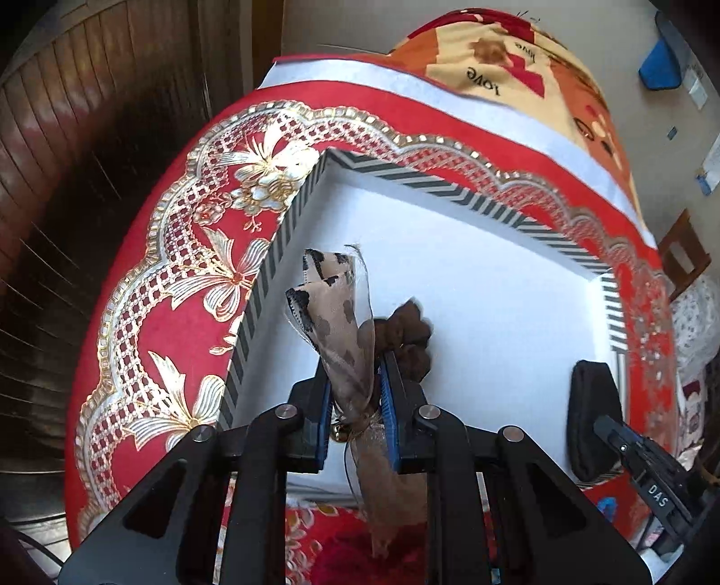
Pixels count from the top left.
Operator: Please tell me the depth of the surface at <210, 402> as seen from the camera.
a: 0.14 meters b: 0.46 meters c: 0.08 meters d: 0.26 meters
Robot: a: 0.14 meters
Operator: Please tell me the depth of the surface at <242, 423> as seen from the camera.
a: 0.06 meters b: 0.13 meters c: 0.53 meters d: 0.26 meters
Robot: b: 0.13 meters
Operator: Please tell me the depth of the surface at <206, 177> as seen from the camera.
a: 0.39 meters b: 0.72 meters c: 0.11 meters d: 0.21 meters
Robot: d: 0.21 meters
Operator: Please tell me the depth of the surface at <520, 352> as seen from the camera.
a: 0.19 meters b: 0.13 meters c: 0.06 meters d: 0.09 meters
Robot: a: 0.19 meters
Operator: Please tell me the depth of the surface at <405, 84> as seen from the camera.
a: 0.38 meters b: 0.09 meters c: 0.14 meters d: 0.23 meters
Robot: d: 0.23 meters
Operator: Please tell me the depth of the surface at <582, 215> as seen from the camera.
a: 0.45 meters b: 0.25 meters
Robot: b: 0.25 meters
